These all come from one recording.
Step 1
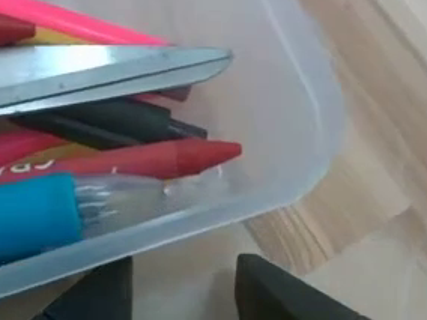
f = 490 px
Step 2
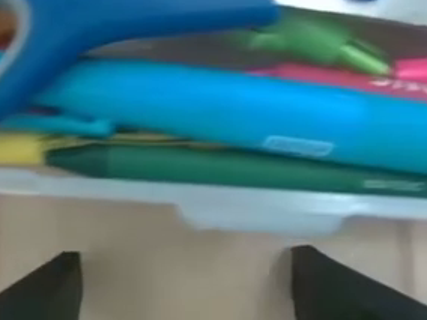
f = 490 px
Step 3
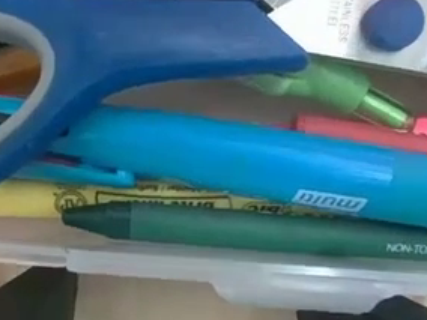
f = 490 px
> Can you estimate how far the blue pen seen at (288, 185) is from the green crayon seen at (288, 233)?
roughly 12 millimeters
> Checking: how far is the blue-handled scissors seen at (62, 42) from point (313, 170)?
About 42 millimeters.
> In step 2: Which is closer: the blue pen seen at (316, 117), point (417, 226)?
The blue pen seen at (316, 117) sits closer.
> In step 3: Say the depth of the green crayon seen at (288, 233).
It's roughly 87 millimeters from the lens.
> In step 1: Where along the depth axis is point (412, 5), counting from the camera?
Depth: 153 millimeters.
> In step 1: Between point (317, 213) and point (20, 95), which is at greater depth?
It would be point (317, 213).
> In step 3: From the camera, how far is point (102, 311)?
It's about 97 millimeters away.
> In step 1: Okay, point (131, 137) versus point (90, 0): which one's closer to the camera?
The nearer one is point (131, 137).
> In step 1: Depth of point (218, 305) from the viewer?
It's about 102 millimeters away.
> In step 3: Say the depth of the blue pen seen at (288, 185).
It's about 78 millimeters away.
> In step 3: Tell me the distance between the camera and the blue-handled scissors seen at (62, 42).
It's roughly 68 millimeters from the lens.
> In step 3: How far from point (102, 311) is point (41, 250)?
I get 18 millimeters.
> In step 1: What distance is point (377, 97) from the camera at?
I'd estimate 136 millimeters.
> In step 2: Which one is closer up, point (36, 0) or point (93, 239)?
That's point (36, 0).
